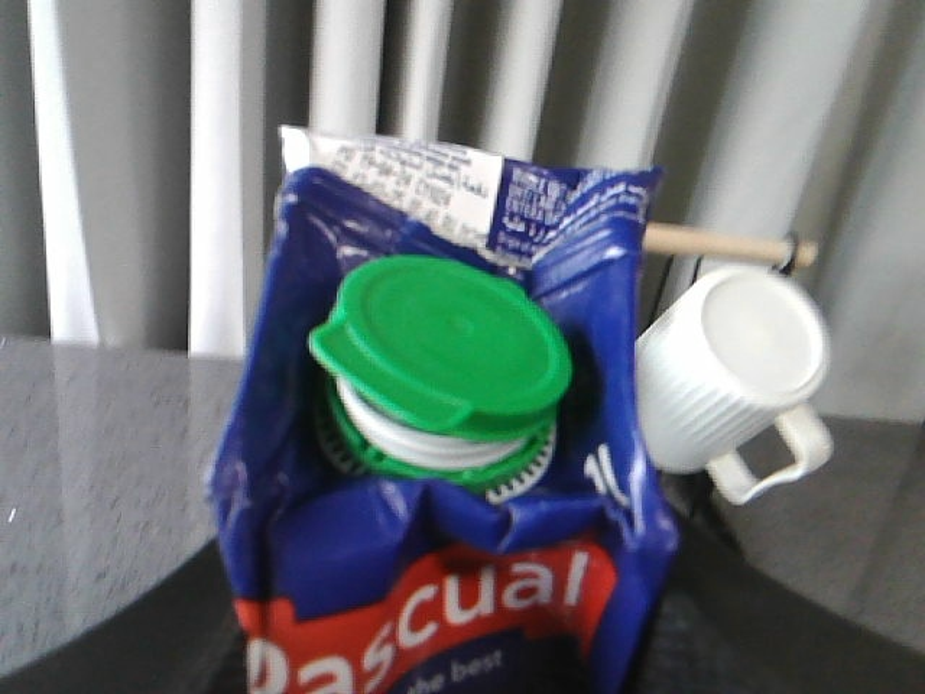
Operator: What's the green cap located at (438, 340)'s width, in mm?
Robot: That'd be about 27 mm.
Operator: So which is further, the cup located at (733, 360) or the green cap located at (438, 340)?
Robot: The farther one is the cup.
